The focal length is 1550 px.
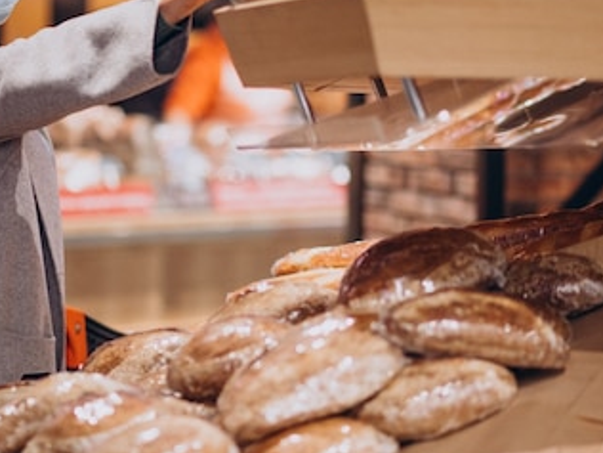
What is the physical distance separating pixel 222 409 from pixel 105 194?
12.1 feet

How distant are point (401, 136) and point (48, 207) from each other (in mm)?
1105

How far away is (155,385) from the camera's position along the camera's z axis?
7.22 feet

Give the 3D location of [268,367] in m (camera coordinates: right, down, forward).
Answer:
(-0.04, 0.17, 1.91)

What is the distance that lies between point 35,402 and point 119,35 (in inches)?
25.5

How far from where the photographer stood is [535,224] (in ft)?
8.17

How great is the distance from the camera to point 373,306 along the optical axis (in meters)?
2.04

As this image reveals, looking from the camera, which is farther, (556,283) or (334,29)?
(556,283)

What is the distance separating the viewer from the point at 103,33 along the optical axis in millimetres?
2413

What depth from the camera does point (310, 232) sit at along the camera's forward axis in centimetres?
603

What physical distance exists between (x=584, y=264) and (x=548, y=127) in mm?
207

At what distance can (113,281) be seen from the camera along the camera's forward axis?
217 inches

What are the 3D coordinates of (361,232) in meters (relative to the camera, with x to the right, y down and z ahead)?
(0.23, 0.02, 6.07)

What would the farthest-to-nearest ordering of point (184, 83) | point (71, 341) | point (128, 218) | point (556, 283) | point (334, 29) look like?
point (184, 83)
point (128, 218)
point (71, 341)
point (556, 283)
point (334, 29)

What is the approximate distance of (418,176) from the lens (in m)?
5.79

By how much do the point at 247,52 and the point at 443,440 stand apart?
0.55 m

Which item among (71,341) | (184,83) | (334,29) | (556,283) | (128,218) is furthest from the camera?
(184,83)

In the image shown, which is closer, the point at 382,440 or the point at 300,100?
the point at 382,440

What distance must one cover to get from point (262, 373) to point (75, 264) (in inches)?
142

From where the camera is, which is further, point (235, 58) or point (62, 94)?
point (62, 94)

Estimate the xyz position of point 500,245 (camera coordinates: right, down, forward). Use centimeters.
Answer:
(31, 3, 242)

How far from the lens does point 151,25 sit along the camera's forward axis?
2387 mm

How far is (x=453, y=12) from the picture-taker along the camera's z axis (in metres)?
1.76
